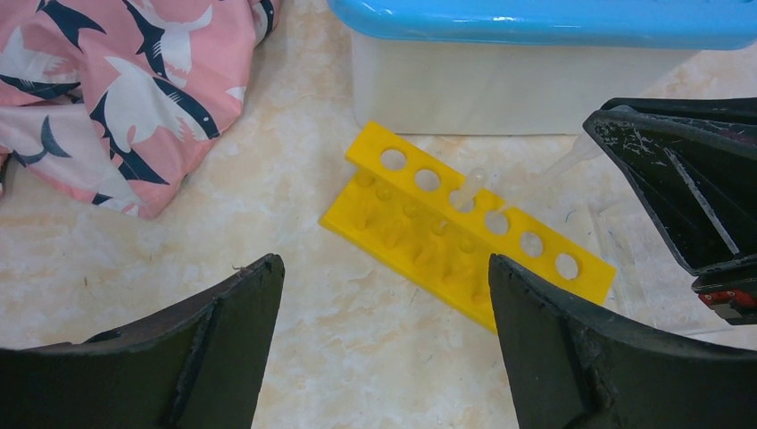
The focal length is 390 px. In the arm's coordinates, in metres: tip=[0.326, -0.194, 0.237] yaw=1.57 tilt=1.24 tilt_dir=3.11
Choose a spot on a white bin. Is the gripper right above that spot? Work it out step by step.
White bin: at (495, 67)
Spot straight below the gripper: (358, 322)
Gap right in the picture ≈ 0.096 m
Gap up in the picture ≈ 0.181 m
Picture right, in the arm's axes = (cos(yaw), sin(yaw)) = (cos(1.57), sin(1.57)) = (0.001, 1.000)
Picture up, in the arm's axes = (-sin(yaw), cos(yaw)) = (-1.000, 0.001)
Move = gap right × picture right + gap up × picture up = 0.096 × (0.001, 1.000) + 0.181 × (-1.000, 0.001) = (-0.181, 0.096) m
New position = tip + move = (0.326, -0.194) + (-0.181, 0.096) = (0.145, -0.098) m
Length of the move = √((-0.181)² + 0.096²) = 0.205 m
Lined up (within 0.02 m)? 0.205 ≥ 0.02, so no
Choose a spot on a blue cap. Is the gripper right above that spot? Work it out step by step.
Blue cap: at (666, 24)
Spot straight below the gripper: (358, 322)
Gap right in the picture ≈ 0.193 m
Gap up in the picture ≈ 0.177 m
Picture right, in the arm's axes = (cos(yaw), sin(yaw)) = (cos(1.57), sin(1.57)) = (0.001, 1.000)
Picture up, in the arm's axes = (-sin(yaw), cos(yaw)) = (-1.000, 0.001)
Move = gap right × picture right + gap up × picture up = 0.193 × (0.001, 1.000) + 0.177 × (-1.000, 0.001) = (-0.177, 0.193) m
New position = tip + move = (0.326, -0.194) + (-0.177, 0.193) = (0.149, -0.001) m
Length of the move = √((-0.177)² + 0.193²) = 0.262 m
Lined up (within 0.02 m)? 0.262 ≥ 0.02, so no
